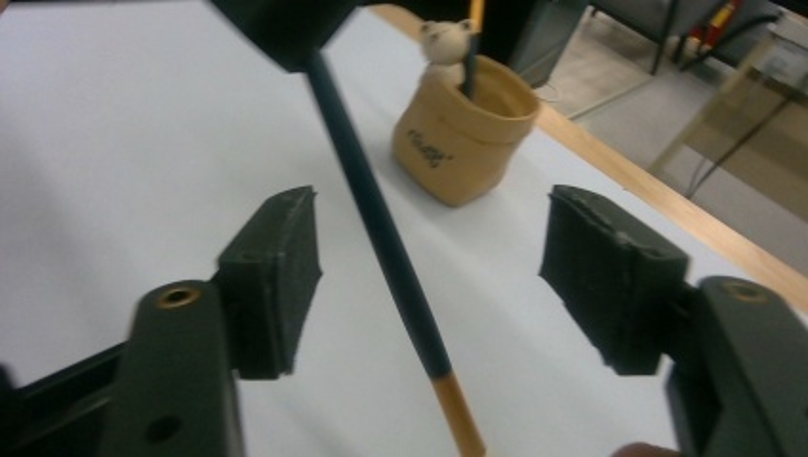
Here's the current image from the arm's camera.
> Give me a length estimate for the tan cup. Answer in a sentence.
The overall length of the tan cup works out to 0.100 m.
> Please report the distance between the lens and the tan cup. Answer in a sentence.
From the lens, the tan cup is about 0.252 m away.
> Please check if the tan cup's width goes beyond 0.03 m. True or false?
true
